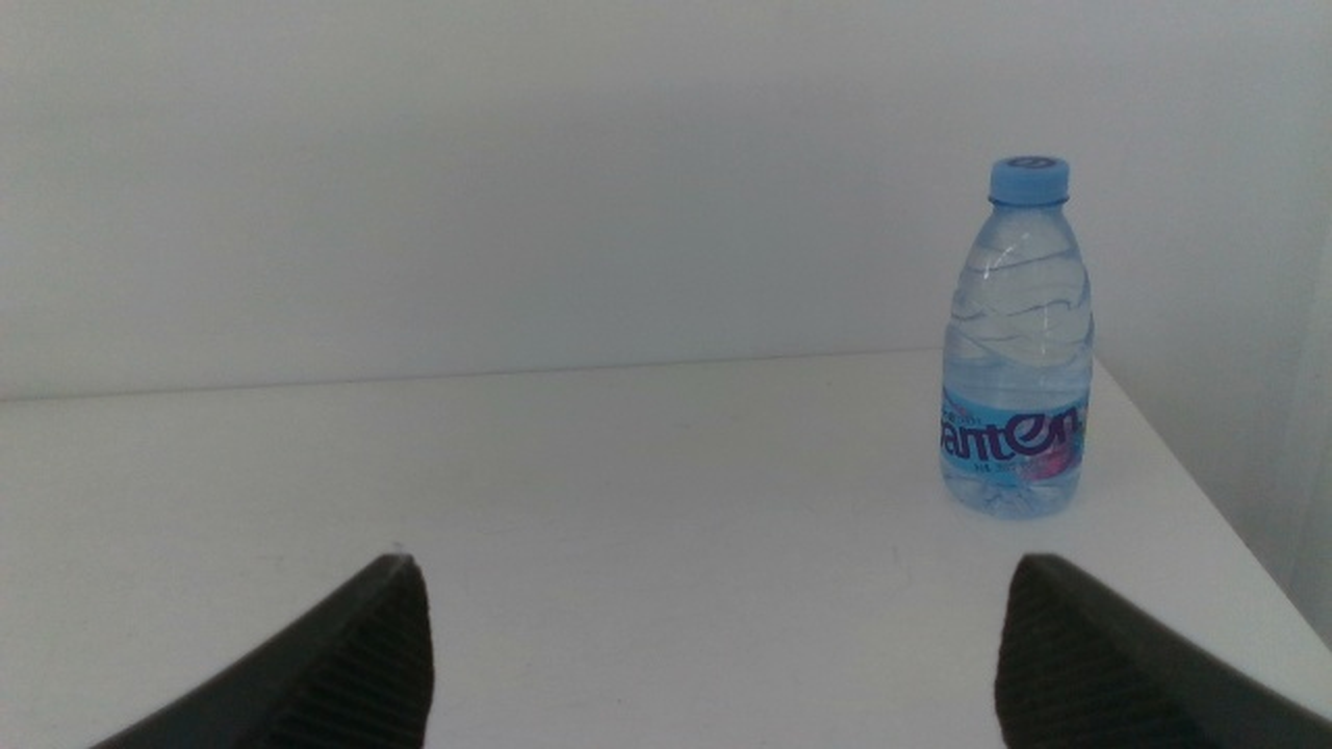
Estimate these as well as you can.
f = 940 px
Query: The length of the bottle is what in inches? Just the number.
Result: 6.6
